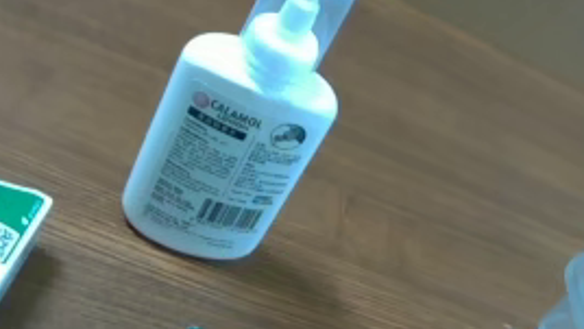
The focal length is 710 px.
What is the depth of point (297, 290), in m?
0.33
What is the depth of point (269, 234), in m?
0.34
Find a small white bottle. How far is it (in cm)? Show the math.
Pixel: (245, 114)
Opposite edges: (177, 66), (322, 138)
Size in pixels = sqrt((322 - 177)**2 + (138 - 66)**2) = 162 px
Real size ~ 6.0 cm
Depth = focal length * real size / size in pixels = 710 * 6.0 / 162 = 26.3 cm
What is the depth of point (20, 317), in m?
0.25
